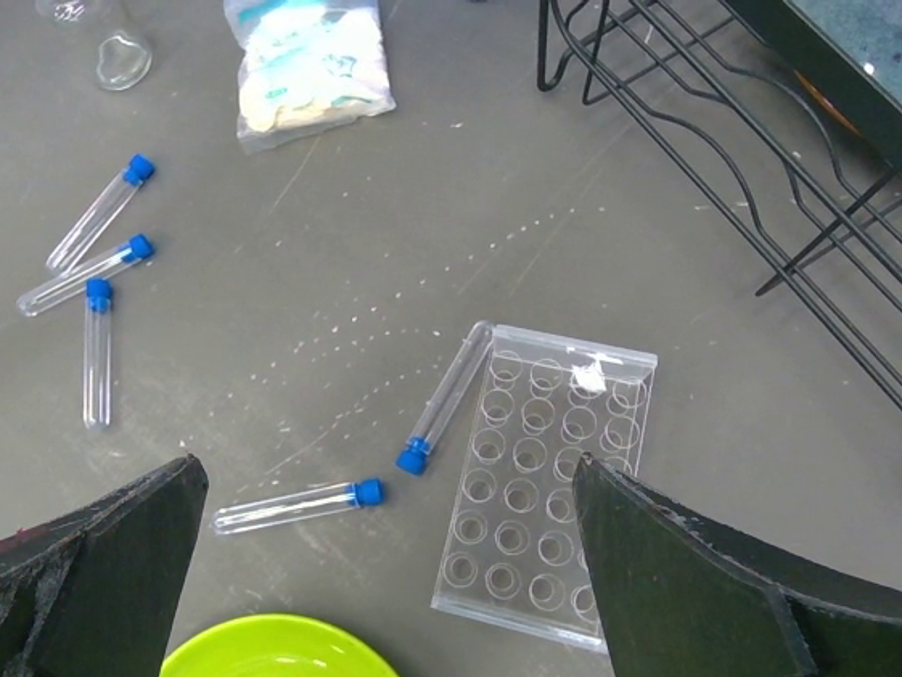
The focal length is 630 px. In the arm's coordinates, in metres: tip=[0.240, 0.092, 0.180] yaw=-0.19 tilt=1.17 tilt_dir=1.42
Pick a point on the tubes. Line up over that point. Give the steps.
Tubes: pixel (95, 214)
Spot straight below the gripper: (425, 532)
Gap right in the picture: about -0.198 m
Gap up in the picture: about 0.190 m
Picture right, in the arm's axes = (cos(yaw), sin(yaw)) = (cos(-0.19), sin(-0.19)) = (0.982, -0.189)
Picture up, in the arm's axes = (-sin(yaw), cos(yaw)) = (0.189, 0.982)
Move = gap right * picture right + gap up * picture up = -0.198 * (0.982, -0.189) + 0.190 * (0.189, 0.982) = (-0.159, 0.224) m
Target = tip + move = (0.240, 0.092) + (-0.159, 0.224) = (0.081, 0.316) m
Length of the move = sqrt((-0.159)^2 + 0.224^2) = 0.275 m
Already lined up (within 0.02 m)? 0.275 >= 0.02, so no
